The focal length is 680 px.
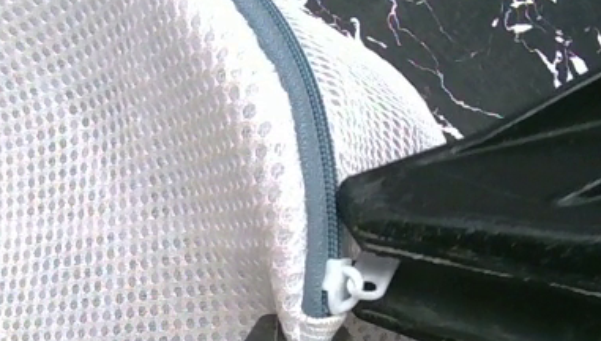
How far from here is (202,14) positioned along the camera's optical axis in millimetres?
137

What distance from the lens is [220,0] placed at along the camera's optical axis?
5.36 inches

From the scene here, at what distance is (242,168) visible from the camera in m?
0.133

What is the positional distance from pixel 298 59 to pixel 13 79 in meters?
0.089

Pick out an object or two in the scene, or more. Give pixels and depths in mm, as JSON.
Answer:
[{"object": "laundry bag", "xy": [98, 182], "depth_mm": 177}]

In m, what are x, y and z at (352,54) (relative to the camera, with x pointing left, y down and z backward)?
(-0.012, -0.027, -0.164)

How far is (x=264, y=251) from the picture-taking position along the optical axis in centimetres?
13.3

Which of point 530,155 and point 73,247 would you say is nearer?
point 530,155

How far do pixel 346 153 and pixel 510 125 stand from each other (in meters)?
0.031

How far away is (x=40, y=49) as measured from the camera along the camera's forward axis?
17.4cm

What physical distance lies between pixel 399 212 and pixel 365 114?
1.55 inches

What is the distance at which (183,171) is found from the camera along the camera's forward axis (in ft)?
0.511

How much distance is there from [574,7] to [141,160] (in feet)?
1.058

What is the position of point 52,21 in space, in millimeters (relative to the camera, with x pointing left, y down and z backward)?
(59, -35, -169)

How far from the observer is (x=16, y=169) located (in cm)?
18.8

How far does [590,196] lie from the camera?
0.109 metres

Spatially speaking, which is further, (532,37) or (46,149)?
(532,37)

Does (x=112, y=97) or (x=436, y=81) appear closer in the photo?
(x=112, y=97)
